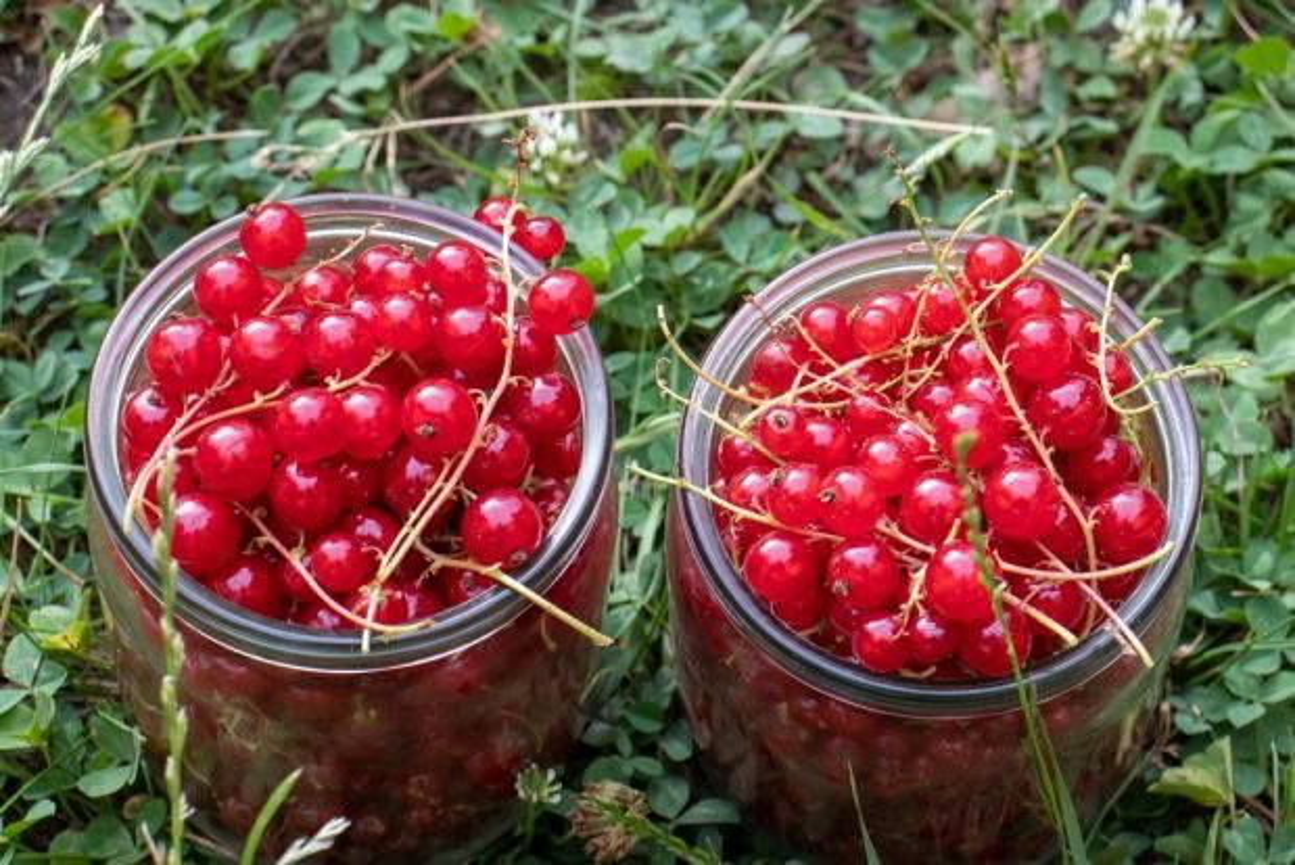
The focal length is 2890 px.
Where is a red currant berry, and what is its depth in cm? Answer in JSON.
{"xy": [502, 529], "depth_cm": 39.6}
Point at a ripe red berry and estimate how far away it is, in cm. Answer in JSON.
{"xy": [203, 533], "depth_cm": 39.3}
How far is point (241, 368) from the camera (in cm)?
39.9
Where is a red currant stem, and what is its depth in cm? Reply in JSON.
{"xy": [1003, 370], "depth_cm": 40.0}
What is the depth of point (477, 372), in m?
0.412
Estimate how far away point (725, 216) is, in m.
0.551
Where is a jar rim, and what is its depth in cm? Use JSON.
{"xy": [295, 636], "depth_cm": 39.4}
